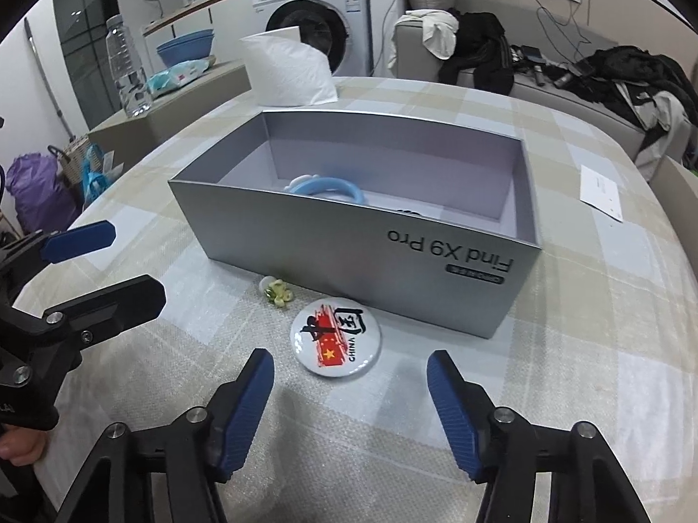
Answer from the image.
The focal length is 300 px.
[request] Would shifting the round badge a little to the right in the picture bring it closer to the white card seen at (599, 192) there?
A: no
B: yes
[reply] B
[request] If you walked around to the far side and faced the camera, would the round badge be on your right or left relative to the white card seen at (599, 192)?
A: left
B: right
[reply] B
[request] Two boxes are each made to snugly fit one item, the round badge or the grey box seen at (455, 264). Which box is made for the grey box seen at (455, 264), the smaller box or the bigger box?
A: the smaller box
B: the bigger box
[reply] B
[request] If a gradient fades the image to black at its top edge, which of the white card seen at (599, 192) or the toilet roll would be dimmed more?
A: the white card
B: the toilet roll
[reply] B
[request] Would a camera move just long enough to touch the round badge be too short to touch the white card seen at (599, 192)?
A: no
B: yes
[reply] B
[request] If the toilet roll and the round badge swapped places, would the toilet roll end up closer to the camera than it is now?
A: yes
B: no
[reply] A
